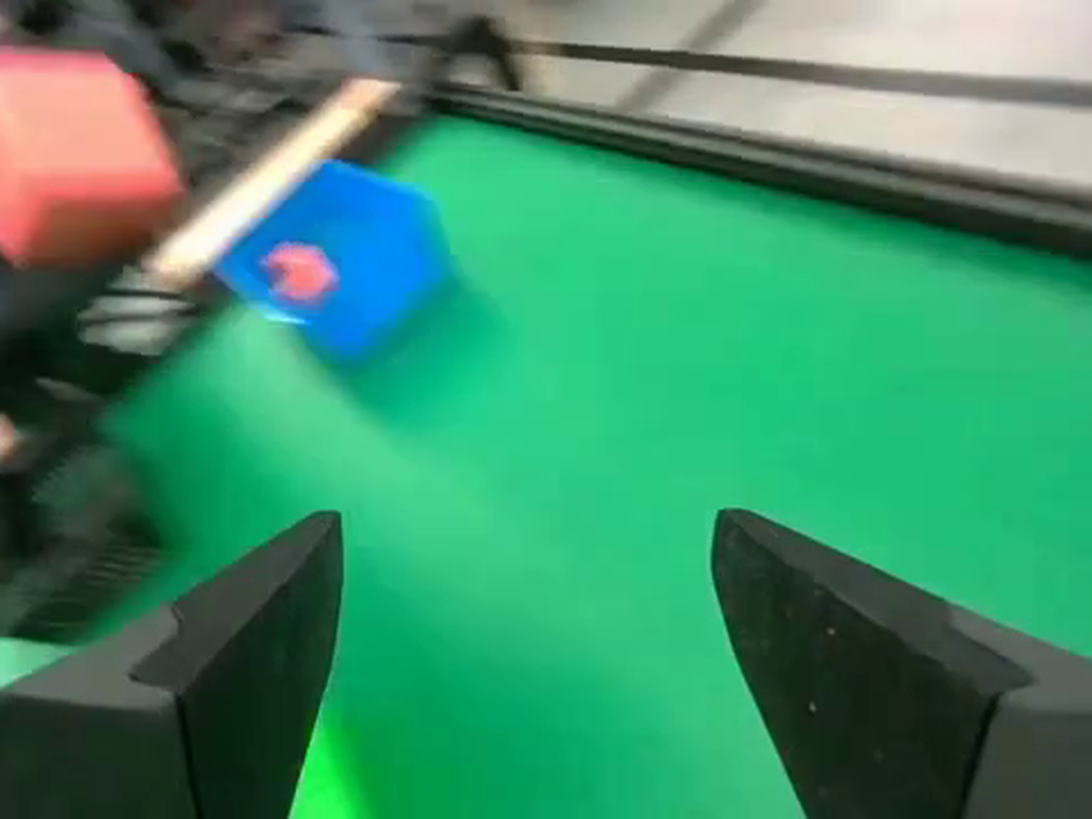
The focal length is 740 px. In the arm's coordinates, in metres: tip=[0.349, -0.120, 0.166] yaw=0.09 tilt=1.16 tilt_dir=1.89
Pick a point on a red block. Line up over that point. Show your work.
Red block: at (58, 151)
Going straight down, the gripper lands at: (758, 815)
Offset right in the image ≈ -0.075 m
Offset up in the image ≈ 0.085 m
Image right, in the arm's axes = (cos(yaw), sin(yaw)) = (cos(0.09), sin(0.09)) = (0.996, 0.090)
Image up, in the arm's axes = (-sin(yaw), cos(yaw)) = (-0.090, 0.996)
Move = offset right × image right + offset up × image up = -0.075 × (0.996, 0.090) + 0.085 × (-0.090, 0.996) = (-0.082, 0.078) m
New position = tip + move = (0.349, -0.120) + (-0.082, 0.078) = (0.267, -0.042) m
Distance to move = √((-0.082)² + 0.078²) = 0.113 m
Already lined up (within 0.02 m)? 0.113 ≥ 0.02, so no
